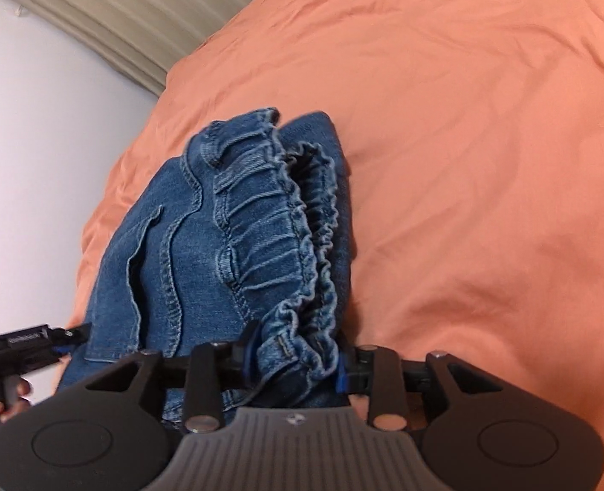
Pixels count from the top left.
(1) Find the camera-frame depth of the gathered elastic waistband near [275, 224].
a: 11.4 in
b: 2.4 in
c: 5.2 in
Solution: c: 5.2 in
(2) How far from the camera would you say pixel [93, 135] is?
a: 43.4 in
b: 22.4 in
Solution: a: 43.4 in
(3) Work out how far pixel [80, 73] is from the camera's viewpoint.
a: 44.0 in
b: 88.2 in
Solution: a: 44.0 in
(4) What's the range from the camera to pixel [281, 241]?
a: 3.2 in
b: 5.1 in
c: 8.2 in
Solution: b: 5.1 in
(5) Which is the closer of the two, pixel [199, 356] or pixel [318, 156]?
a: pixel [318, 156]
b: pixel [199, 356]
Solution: b: pixel [199, 356]
